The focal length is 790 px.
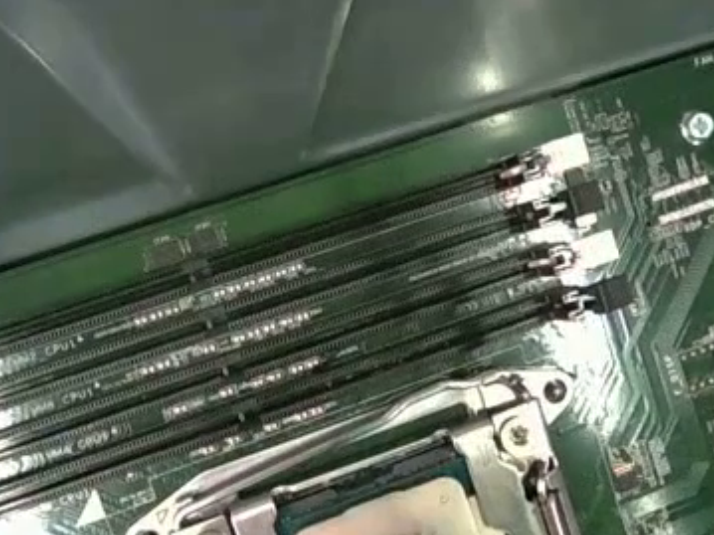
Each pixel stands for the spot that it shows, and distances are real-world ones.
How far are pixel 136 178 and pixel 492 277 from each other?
0.259 ft

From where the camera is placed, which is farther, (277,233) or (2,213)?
(277,233)

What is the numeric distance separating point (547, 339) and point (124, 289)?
9.2 cm

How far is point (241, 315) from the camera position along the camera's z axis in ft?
0.546

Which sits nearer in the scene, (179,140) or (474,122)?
(179,140)

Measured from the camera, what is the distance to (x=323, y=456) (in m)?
0.167

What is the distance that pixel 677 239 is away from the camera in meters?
0.181

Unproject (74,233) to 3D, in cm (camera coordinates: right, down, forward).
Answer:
(-5.7, -0.7, 16.2)

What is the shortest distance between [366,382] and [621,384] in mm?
59

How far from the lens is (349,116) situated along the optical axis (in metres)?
0.133

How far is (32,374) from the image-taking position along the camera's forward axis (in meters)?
0.161

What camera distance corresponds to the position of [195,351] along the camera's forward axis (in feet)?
0.542

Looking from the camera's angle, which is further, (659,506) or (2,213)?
(659,506)

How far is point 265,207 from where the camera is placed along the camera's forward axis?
0.551ft

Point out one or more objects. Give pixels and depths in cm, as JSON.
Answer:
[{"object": "thin silvery cpu cover", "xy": [518, 506], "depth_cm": 16.8}]

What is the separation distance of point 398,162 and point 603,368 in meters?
0.066

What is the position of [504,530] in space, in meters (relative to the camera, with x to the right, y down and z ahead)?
(0.032, 0.057, 0.167)

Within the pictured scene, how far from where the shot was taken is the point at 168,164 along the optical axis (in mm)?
126
